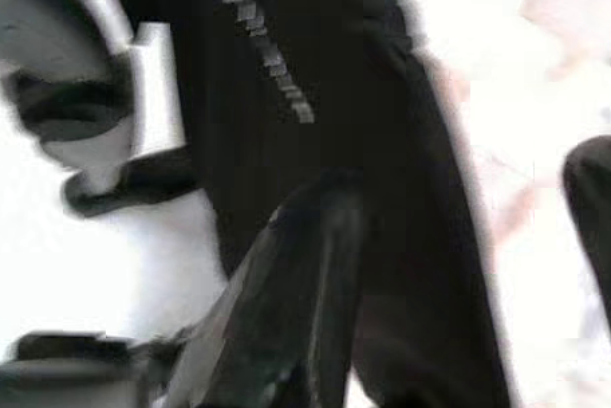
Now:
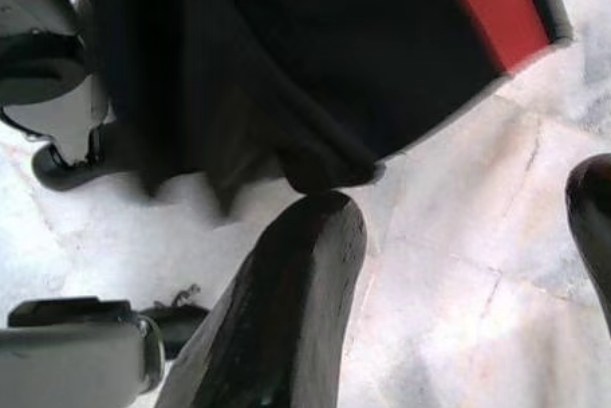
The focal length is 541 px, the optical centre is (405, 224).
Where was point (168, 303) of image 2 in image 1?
[168, 339]
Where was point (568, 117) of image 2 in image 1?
hidden
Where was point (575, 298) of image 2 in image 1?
[576, 377]
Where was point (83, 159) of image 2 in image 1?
[109, 190]
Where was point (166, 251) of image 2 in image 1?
[175, 287]
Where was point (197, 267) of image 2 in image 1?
[203, 306]
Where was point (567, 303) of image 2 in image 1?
[568, 382]
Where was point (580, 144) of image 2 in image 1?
hidden
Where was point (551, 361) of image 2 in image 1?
out of view
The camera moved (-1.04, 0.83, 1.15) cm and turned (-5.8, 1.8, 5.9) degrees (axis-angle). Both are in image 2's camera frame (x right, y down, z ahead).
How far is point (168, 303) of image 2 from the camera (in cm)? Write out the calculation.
Match in image 1: (168, 339)
Lens distortion: small
Without the rotation = (168, 339) rotated by (5.8, -1.8, -5.9) degrees = (162, 308)
Parallax in x = 162 − 168 = -6 px, too small to triangulate
Depth by eye ≈ 71.8 cm
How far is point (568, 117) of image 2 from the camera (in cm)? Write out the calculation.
Match in image 1: hidden, so can't triangulate
Depth by eye ≈ 91.1 cm
